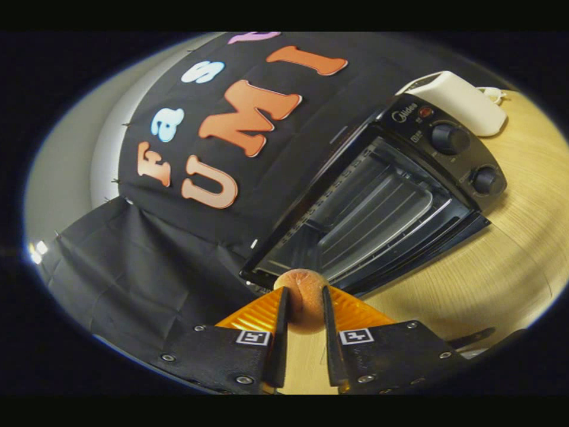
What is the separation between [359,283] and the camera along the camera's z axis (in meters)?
0.254

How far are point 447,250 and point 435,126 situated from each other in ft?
0.557

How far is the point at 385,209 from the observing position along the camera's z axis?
0.843ft

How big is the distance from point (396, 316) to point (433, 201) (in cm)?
18.0

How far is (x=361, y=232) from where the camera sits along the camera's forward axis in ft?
0.939

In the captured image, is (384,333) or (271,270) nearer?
(384,333)

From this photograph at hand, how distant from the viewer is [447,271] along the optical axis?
0.154 meters

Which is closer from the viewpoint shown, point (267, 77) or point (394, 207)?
point (394, 207)

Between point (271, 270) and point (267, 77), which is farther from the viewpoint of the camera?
point (267, 77)

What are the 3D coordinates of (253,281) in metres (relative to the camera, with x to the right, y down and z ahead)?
(-0.051, 0.123, 0.284)

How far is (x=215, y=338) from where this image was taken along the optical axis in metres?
0.066

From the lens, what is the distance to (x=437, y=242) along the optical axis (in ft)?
0.555

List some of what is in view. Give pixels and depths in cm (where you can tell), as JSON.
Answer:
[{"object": "black toaster oven", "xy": [389, 196], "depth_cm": 26.3}, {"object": "wooden table", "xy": [514, 249]}]

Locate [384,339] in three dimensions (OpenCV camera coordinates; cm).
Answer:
(4.2, 6.4, 5.6)

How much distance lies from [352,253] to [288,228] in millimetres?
119

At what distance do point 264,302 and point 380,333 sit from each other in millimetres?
80

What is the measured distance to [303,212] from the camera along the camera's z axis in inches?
8.55

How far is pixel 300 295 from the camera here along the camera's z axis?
13.2cm
